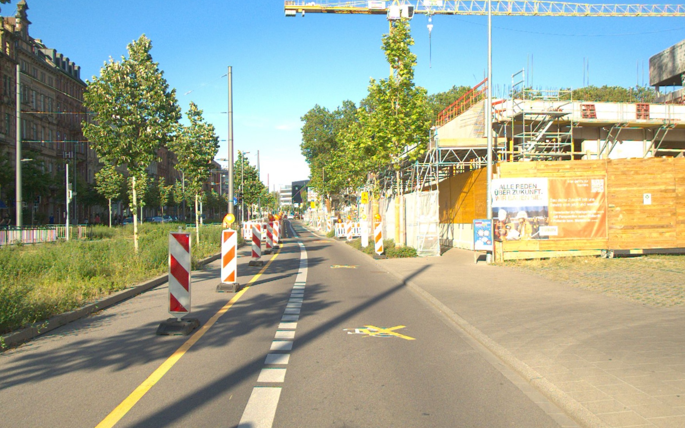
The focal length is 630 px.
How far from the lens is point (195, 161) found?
27348mm

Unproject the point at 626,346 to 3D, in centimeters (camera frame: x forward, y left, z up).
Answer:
(689, -309, -137)

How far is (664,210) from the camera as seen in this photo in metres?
18.4

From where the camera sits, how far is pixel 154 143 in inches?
684

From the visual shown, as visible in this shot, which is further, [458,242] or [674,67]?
[674,67]

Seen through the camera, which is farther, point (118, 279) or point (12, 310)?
point (118, 279)

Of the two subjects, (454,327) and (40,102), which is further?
(40,102)

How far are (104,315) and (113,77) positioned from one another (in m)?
9.48

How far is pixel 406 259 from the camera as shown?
2083 cm

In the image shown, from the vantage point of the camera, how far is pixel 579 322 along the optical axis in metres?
8.42

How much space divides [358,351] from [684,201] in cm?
1506

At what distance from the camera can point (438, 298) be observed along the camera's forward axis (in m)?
11.5

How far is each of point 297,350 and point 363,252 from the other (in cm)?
1968

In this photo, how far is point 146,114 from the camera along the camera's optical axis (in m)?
18.1

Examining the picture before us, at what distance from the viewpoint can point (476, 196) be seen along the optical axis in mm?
24744

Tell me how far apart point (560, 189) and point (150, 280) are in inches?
464

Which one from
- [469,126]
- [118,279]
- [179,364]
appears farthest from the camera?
[469,126]

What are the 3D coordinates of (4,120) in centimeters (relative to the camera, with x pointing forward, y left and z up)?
(6356, 3411, 899)

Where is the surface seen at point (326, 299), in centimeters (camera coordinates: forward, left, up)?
(1154, 29, -149)

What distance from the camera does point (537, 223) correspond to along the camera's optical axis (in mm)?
18454

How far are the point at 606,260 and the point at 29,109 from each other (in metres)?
68.3

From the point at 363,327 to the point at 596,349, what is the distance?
309 cm

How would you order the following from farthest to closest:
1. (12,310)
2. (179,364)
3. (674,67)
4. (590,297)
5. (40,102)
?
(40,102)
(674,67)
(590,297)
(12,310)
(179,364)
